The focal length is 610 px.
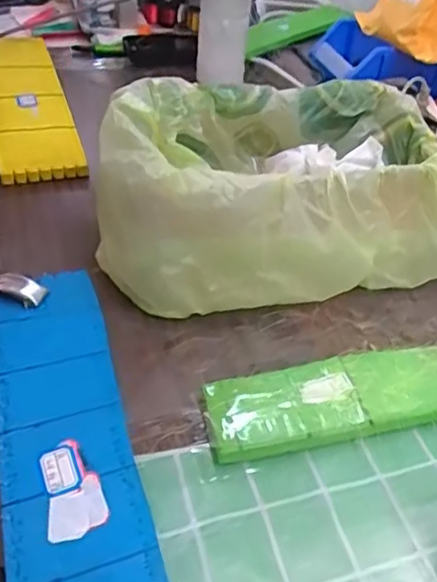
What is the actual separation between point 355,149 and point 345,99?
0.055 meters

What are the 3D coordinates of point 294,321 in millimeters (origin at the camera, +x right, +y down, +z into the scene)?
(58, 23, 464)

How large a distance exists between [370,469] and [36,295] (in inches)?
9.66

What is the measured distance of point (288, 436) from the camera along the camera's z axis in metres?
0.375

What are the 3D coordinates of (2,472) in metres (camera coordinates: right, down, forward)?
(-0.110, 0.092, 0.334)

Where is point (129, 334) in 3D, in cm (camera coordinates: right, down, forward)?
(-6.3, 3.0, 44.8)

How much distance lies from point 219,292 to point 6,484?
18.4cm

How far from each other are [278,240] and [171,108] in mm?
150

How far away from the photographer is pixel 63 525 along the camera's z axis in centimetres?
31.3

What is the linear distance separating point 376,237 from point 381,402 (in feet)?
0.434

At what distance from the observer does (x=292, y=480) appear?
36.1cm

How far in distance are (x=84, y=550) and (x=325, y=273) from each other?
239 mm

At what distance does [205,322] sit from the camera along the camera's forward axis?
0.456m

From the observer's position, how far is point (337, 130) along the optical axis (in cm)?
53.7

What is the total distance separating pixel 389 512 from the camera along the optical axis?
353 mm

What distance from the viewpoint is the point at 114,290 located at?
19.00 inches

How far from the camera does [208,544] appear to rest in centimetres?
33.4

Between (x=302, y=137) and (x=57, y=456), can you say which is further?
(x=302, y=137)

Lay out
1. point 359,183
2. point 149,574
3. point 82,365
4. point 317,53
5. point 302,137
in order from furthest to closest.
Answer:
point 317,53, point 302,137, point 359,183, point 82,365, point 149,574

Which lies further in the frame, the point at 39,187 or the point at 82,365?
the point at 39,187

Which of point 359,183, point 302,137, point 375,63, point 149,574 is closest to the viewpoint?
point 149,574

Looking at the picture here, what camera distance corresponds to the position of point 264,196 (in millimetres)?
417
